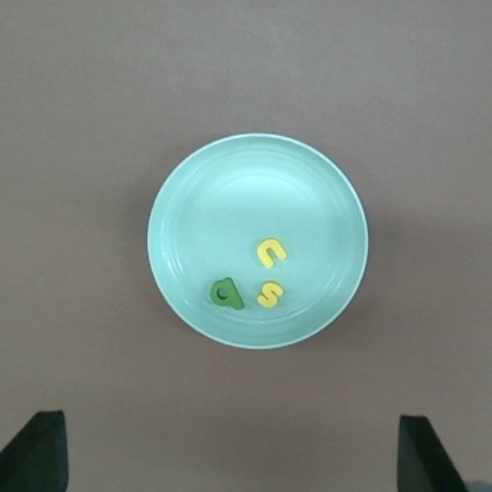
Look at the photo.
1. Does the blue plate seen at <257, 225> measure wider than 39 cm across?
no
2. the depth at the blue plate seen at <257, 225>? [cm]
52.7
